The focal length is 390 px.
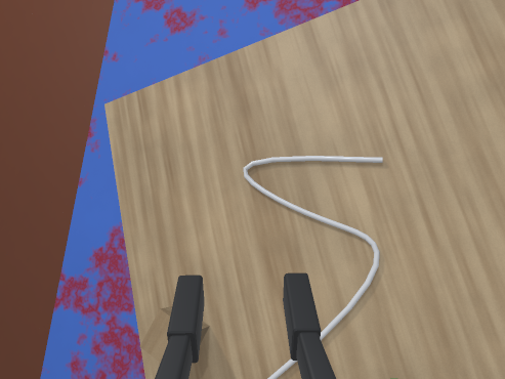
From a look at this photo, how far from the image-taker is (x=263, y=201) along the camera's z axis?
10.89 inches

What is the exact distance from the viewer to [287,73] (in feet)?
0.948

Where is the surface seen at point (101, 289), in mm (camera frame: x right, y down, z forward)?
(-117, 78, 302)

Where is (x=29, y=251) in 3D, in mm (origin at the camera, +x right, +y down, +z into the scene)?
(-621, 172, 1077)

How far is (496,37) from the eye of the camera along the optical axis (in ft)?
0.823

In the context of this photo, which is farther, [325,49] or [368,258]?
[325,49]

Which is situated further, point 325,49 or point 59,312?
point 59,312

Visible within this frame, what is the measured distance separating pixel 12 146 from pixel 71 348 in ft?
3.529

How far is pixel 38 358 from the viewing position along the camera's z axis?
1006 millimetres

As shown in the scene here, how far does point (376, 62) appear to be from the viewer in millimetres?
271

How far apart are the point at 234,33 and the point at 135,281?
209 mm

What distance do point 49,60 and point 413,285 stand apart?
1274mm

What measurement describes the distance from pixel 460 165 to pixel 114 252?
0.254m

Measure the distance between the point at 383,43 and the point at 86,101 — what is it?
40.50 inches

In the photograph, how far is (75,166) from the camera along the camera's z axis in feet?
3.555

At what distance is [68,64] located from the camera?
116.2 cm

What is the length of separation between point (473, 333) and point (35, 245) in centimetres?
112.3

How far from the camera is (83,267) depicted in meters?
0.310

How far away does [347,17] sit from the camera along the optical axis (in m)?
0.283

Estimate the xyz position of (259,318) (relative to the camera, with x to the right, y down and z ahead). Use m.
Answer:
(0.005, 0.087, 0.262)

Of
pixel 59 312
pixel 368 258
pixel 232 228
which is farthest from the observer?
pixel 59 312

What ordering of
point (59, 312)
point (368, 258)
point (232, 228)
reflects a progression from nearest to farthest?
point (368, 258) → point (232, 228) → point (59, 312)
